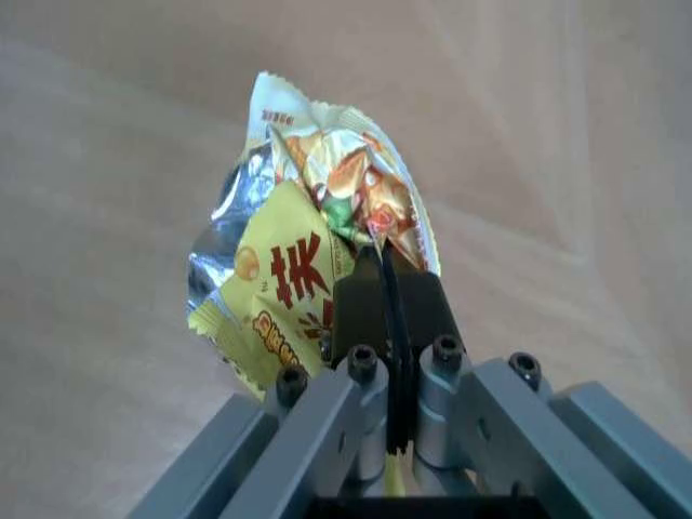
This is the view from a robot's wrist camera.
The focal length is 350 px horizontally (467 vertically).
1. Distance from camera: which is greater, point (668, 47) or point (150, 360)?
point (668, 47)
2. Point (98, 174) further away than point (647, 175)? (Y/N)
N
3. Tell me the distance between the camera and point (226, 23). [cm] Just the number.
19.5
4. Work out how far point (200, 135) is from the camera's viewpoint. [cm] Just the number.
17.3
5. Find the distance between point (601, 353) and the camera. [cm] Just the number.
17.2
